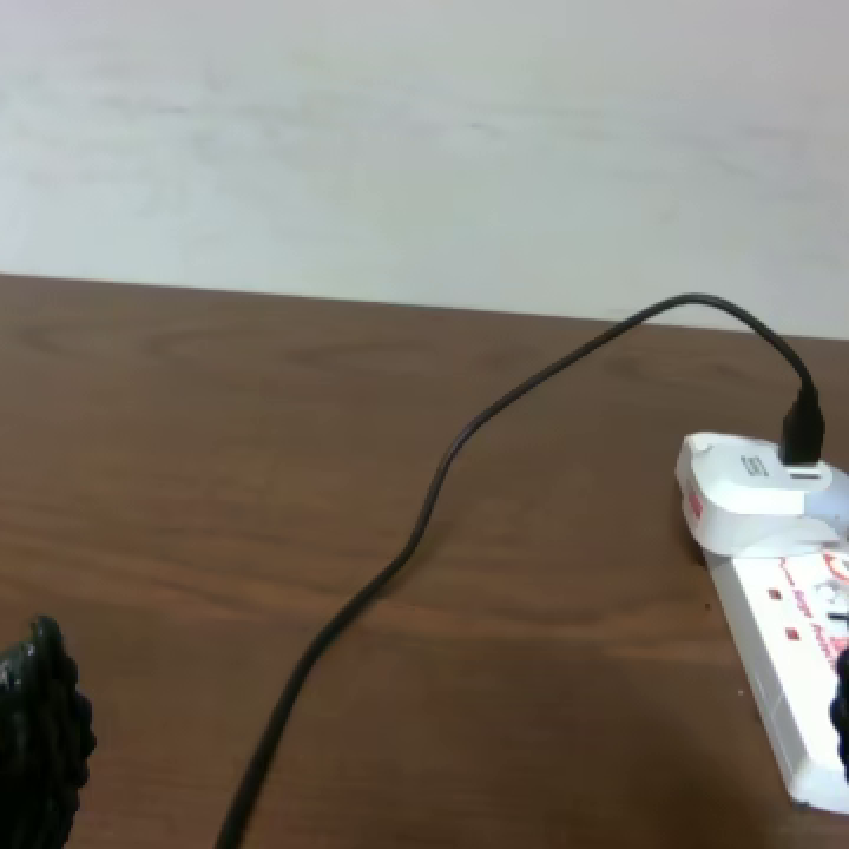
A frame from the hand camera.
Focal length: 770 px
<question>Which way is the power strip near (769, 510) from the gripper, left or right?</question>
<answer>right</answer>
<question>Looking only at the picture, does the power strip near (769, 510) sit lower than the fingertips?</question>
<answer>no</answer>
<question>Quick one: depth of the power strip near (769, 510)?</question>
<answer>approximately 323 millimetres</answer>
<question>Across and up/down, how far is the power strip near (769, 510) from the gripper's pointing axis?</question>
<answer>136 millimetres right, then 98 millimetres down</answer>
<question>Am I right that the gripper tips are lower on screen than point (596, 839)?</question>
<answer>no</answer>
